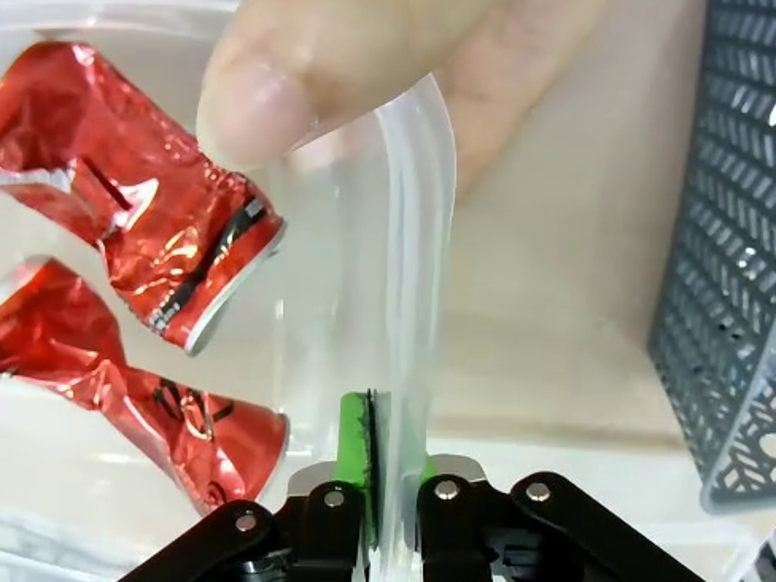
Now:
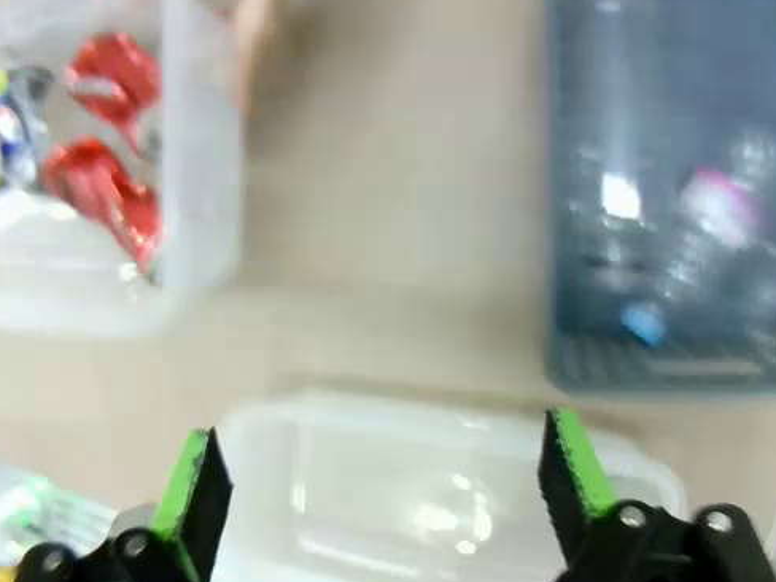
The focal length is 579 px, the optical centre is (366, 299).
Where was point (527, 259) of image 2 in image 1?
[642, 296]
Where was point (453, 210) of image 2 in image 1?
[569, 235]
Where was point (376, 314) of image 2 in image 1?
[449, 352]
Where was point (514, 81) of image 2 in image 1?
[674, 74]
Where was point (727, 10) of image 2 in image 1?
out of view
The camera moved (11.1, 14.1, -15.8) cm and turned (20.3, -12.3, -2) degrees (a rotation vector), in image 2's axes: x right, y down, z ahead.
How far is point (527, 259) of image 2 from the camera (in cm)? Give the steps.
In image 1: (642, 296)
Lens distortion: too large to triangulate
Depth: about 42.2 cm
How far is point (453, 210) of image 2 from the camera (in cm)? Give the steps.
In image 1: (569, 235)
Lens distortion: too large to triangulate
Depth: about 43.1 cm
